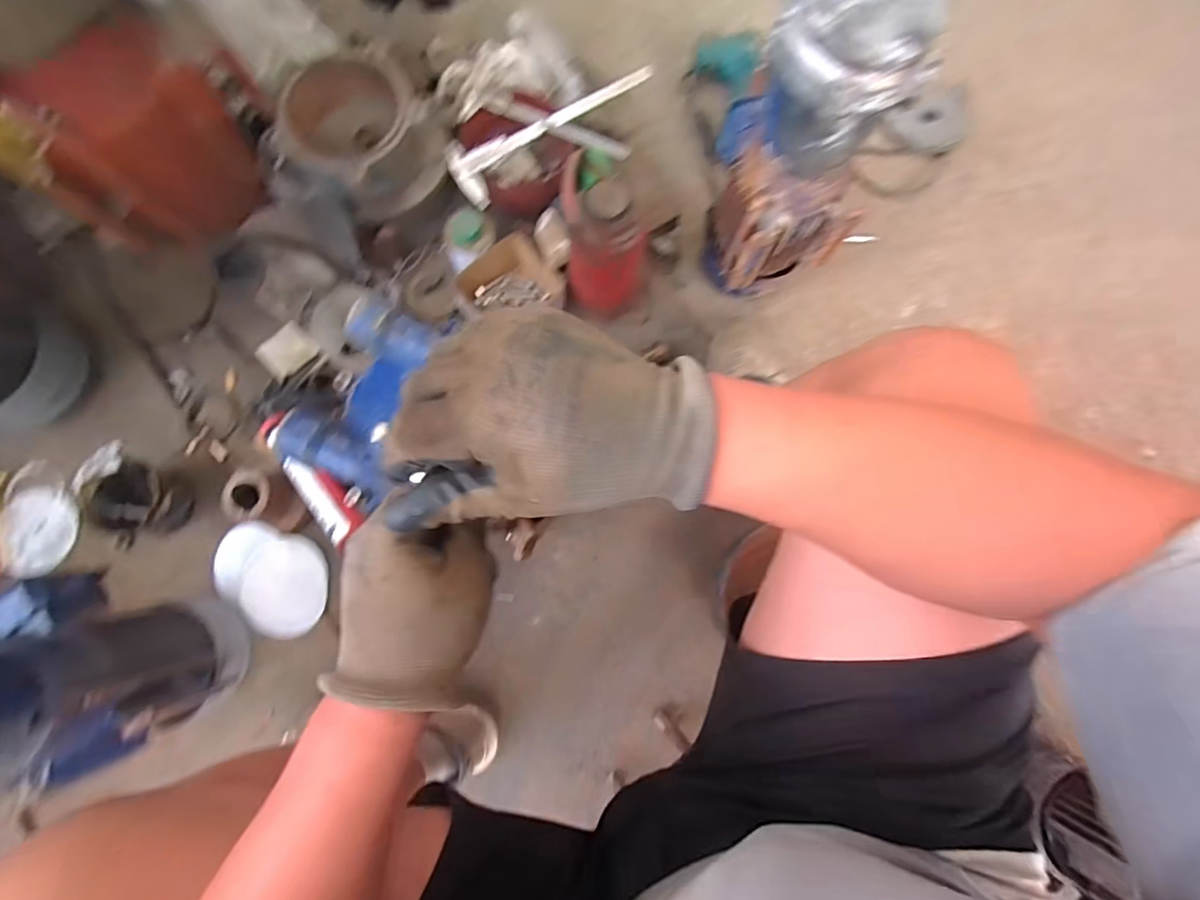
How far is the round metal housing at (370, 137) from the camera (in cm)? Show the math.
Opposite edges: (293, 75), (438, 186)
True span ~ 29.2 cm
Apparent span = sqrt((438 - 293)**2 + (186 - 75)**2) = 183 px
Focal length ~ 500 px
Depth = focal length * true span / apparent span = 500 * 29.2 / 183 = 79.8 cm
